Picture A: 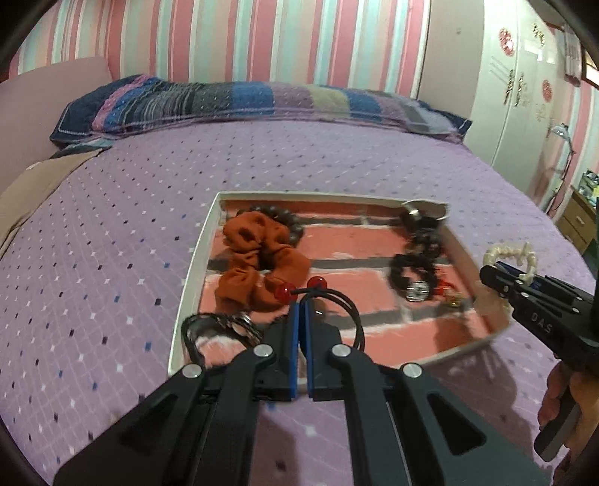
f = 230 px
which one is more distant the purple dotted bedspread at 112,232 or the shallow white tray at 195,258 purple dotted bedspread
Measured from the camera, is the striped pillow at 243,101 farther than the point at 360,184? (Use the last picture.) yes
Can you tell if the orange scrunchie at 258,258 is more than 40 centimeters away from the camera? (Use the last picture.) no
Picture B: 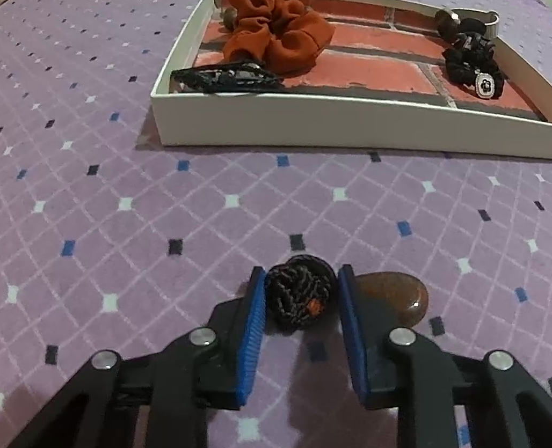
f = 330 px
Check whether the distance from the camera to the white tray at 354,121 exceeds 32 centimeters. no
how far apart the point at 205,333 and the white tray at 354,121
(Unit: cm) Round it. 13
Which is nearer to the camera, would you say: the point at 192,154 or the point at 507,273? point at 507,273
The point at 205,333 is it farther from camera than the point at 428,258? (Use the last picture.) no
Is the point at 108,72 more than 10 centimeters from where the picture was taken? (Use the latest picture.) yes
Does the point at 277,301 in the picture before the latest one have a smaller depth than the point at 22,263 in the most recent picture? no
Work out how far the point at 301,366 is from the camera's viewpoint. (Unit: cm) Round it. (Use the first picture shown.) 15
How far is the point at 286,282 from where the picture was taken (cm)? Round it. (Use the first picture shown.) 19
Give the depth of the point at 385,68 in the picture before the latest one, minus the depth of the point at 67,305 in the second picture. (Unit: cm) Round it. 108
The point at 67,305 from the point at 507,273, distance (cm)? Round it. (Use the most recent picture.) 20
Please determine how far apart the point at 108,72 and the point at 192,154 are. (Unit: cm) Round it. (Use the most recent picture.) 14
